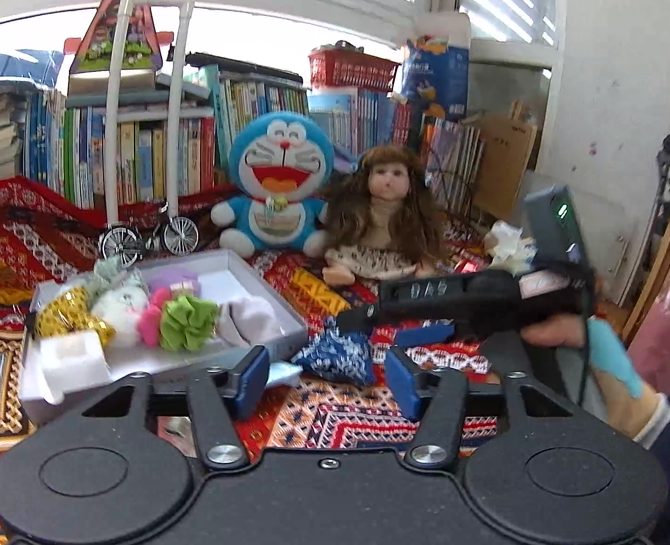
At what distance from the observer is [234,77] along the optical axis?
585mm

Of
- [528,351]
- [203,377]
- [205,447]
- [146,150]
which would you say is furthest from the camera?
[146,150]

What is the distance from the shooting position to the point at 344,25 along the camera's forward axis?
76.6 centimetres

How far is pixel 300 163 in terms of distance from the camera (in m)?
0.532

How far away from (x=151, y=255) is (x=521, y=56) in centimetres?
102.4

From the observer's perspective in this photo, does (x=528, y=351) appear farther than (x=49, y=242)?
No

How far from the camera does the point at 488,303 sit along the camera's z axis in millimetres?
191

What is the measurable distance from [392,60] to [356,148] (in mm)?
258

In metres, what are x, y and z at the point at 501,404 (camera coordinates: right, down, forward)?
(0.046, 0.036, 0.083)

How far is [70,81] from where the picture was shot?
38.8 centimetres

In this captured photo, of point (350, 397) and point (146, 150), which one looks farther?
point (146, 150)

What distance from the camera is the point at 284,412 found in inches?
11.61

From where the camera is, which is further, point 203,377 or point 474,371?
point 474,371

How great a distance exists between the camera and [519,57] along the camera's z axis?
73.2 centimetres

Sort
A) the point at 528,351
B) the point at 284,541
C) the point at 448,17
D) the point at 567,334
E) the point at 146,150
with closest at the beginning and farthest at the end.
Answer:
the point at 284,541
the point at 567,334
the point at 528,351
the point at 146,150
the point at 448,17

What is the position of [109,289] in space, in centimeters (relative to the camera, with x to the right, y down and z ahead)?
(-26.6, 2.1, 35.0)

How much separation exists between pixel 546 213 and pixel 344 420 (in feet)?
0.779

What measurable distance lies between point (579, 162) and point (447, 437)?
0.876m

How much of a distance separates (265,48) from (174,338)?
0.730 metres

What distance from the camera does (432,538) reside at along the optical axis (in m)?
0.039

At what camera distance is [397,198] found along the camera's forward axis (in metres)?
0.551

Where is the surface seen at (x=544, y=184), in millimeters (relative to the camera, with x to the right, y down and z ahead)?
(538, -224, 758)

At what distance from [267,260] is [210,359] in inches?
11.92
